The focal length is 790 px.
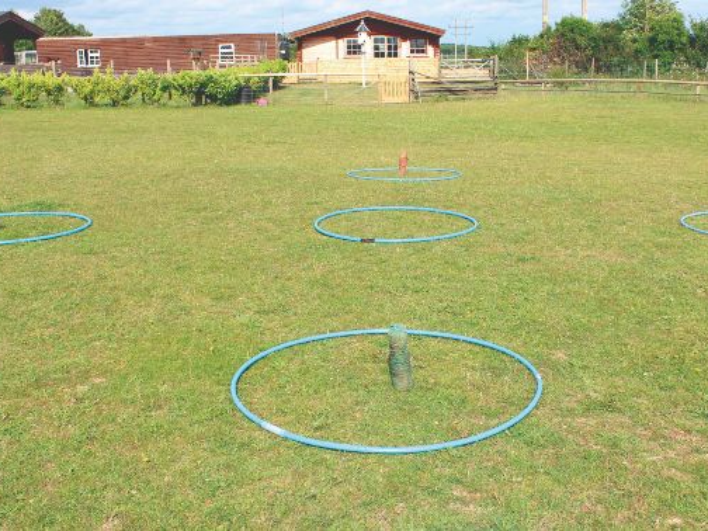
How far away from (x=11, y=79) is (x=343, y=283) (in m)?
23.7

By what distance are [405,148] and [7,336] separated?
1156 centimetres

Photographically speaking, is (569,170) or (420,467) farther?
(569,170)

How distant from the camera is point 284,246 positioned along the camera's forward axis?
7995mm

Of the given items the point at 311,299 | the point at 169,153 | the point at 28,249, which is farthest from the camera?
the point at 169,153

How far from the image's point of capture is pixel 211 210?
9867 millimetres

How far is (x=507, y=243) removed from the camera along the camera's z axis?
797cm

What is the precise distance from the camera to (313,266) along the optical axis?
7.24 meters

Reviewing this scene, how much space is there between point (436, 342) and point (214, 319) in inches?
66.3

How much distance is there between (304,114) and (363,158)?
31.6 ft

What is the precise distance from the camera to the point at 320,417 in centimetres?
428

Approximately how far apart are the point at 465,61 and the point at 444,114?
14672 mm

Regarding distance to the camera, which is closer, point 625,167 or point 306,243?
point 306,243

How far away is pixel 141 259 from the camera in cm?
765

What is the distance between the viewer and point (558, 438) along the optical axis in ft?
13.1

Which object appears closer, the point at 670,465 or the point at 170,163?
the point at 670,465

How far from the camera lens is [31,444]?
13.5 ft

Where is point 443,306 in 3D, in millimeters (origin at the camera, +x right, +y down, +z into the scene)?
(687, 319, 6039)

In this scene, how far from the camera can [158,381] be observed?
482cm

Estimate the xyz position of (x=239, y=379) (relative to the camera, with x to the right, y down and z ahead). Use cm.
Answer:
(-68, 69, 481)

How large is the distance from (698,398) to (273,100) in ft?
84.4

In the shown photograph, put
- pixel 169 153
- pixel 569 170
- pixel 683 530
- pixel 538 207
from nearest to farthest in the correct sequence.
pixel 683 530 < pixel 538 207 < pixel 569 170 < pixel 169 153

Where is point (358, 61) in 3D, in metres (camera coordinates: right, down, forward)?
(0.28, -10.99, 42.55)
